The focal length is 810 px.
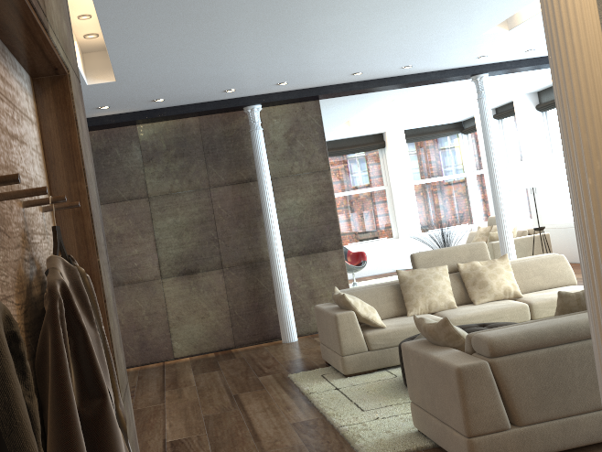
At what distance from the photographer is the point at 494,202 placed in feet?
34.0

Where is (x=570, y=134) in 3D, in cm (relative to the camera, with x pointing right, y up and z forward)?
(81, 27, 245)

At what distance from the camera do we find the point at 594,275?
2.45 metres

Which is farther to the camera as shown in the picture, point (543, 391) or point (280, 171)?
point (280, 171)

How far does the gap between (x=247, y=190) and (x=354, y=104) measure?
9.25ft

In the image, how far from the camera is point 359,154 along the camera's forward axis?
17667 mm

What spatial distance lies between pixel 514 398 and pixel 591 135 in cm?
218

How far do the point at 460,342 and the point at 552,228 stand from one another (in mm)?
9993

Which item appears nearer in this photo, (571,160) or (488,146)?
(571,160)

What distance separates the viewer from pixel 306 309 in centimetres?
1017

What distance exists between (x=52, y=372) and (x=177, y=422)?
5171 mm

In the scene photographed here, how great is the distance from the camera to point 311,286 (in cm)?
1017

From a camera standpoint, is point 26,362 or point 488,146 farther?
point 488,146

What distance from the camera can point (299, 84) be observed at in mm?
9413

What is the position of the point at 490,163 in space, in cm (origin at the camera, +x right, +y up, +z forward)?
(241, 80, 1032)

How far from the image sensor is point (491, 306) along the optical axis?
7.49 meters

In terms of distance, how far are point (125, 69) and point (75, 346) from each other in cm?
578

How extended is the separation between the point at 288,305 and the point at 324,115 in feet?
13.3

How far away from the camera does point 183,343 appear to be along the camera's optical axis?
9896 millimetres

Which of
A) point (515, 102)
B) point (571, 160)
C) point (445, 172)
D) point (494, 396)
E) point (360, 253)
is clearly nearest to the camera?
point (571, 160)

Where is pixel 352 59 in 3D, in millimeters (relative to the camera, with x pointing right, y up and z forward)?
(532, 1721, 8347)

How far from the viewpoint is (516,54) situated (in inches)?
385

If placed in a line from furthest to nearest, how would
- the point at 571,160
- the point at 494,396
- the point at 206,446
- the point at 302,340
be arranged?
1. the point at 302,340
2. the point at 206,446
3. the point at 494,396
4. the point at 571,160
